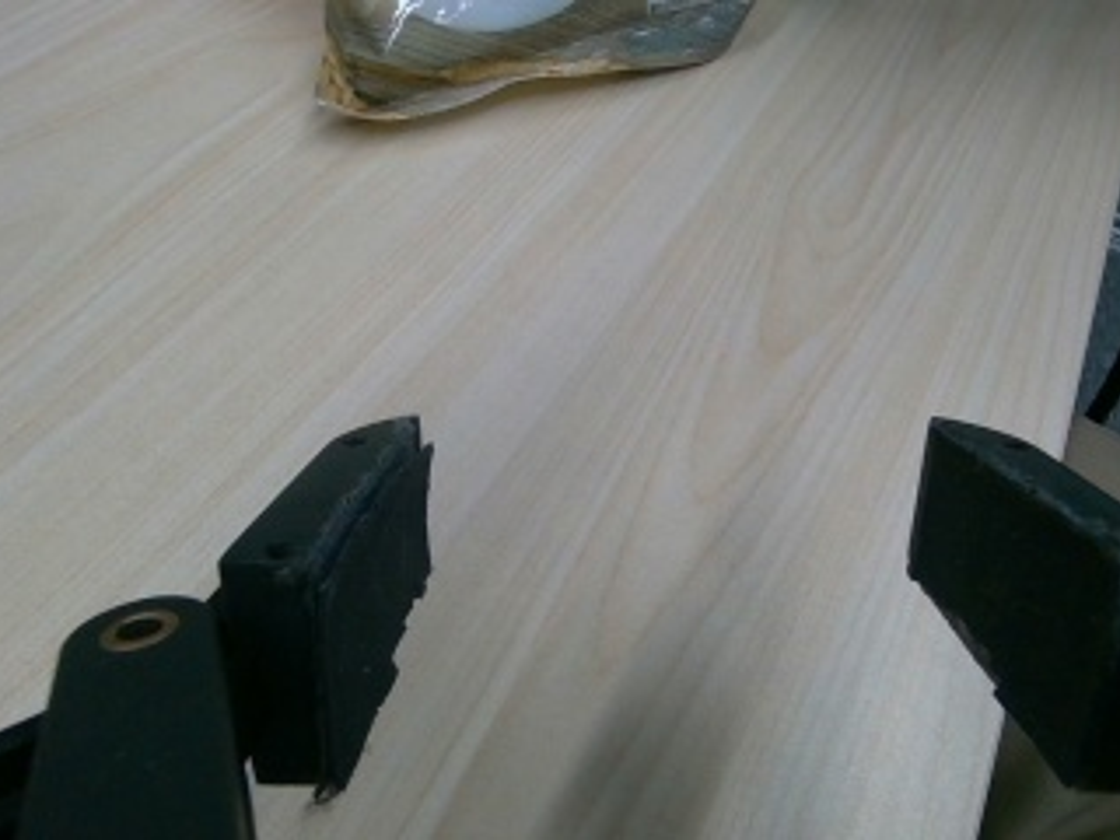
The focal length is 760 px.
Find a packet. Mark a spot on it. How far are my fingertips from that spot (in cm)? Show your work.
Where the fingertips would meet: pixel (670, 470), depth ≈ 11.4 cm
Packet: pixel (421, 54), depth ≈ 20.4 cm
Ahead = object depth - fingertip depth = 20.4 - 11.4 = 9.0 cm
Right of the fingertips ≈ -5.9 cm
Down from the fingertips ≈ -10.6 cm
Total distance = √(ahead² + right² + down²) = √(9.0² + (-5.9)² + (-10.6)²) = 15.1 cm
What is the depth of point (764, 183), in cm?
21.3
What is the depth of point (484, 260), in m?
0.19
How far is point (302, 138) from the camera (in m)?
0.21
